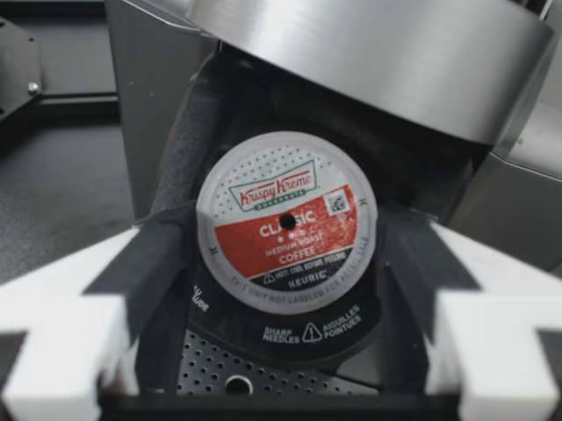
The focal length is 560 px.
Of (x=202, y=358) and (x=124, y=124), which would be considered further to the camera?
(x=202, y=358)

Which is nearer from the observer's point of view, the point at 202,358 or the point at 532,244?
the point at 532,244

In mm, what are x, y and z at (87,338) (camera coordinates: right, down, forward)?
(-22, 14, 63)

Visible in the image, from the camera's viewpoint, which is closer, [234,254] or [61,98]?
[234,254]

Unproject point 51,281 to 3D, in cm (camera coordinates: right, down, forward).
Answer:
(-3.1, 0.8, 7.5)

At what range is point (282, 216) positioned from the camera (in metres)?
0.118

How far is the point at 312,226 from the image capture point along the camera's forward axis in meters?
0.118

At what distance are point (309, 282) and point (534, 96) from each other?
0.435 feet

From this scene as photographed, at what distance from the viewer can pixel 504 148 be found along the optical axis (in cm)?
20.8

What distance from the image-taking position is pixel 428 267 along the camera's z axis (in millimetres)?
79

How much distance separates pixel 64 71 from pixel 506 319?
581mm

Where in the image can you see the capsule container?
[291, 337]

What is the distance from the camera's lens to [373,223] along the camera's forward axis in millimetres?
116

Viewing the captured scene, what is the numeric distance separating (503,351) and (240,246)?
2.70 inches

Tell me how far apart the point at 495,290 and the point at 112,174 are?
1.568ft

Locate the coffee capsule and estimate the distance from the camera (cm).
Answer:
[287, 222], 11.8 cm

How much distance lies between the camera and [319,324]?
0.129 m

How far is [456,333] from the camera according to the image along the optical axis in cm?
6.3

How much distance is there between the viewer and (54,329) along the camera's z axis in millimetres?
65
